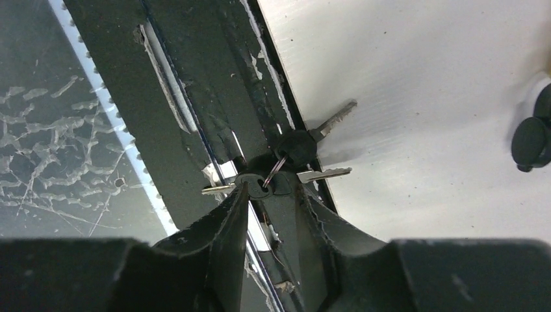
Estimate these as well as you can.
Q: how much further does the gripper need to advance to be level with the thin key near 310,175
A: Looks like 0.6 in.
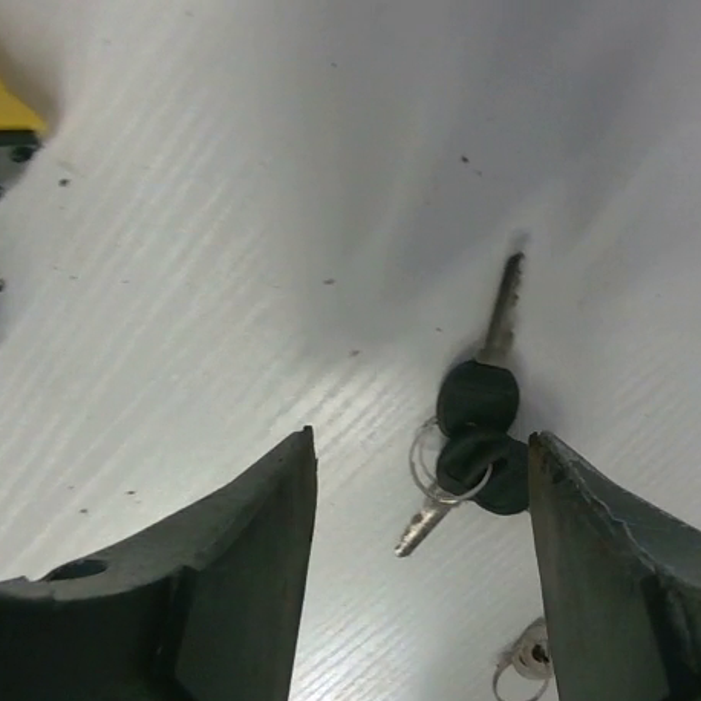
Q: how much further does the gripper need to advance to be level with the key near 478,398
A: Looks like 1.0 in.
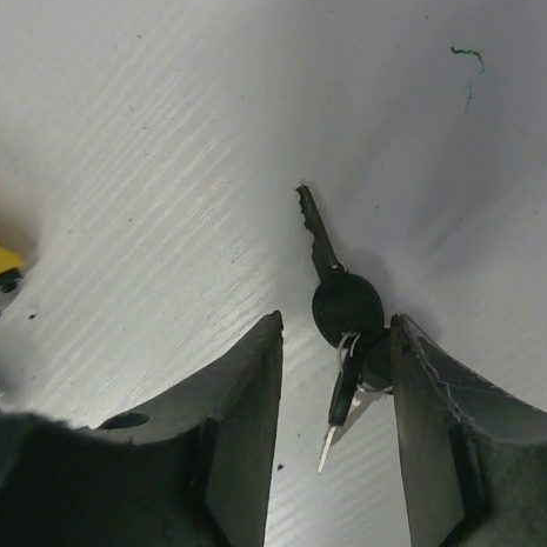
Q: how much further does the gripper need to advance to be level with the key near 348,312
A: Looks like 0.4 in.
